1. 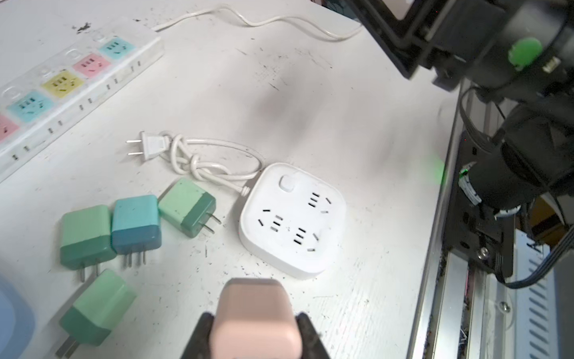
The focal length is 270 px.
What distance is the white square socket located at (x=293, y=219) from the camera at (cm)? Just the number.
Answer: 27.5
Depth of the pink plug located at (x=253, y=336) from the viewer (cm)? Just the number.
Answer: 7.7
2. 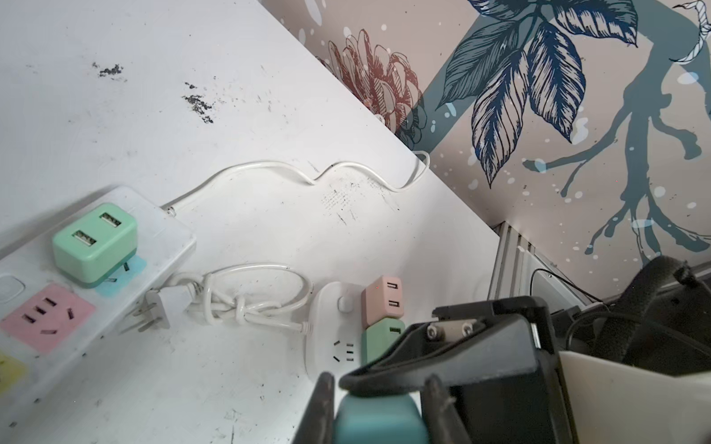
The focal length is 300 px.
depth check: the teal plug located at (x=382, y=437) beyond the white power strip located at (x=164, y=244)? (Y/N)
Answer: N
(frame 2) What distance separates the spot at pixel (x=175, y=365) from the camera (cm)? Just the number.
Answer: 26.2
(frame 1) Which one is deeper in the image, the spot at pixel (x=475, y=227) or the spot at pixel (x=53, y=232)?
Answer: spot at pixel (x=475, y=227)
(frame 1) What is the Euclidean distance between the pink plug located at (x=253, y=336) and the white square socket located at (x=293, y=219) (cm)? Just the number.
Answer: 19.8
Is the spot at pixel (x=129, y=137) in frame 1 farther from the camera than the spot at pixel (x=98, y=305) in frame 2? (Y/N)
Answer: Y
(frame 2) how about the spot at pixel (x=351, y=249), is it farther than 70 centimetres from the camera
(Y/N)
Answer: N
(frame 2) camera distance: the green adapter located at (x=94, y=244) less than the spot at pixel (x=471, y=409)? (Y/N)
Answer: N
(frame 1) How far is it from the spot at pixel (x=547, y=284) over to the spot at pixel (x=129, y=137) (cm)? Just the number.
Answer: 50.3
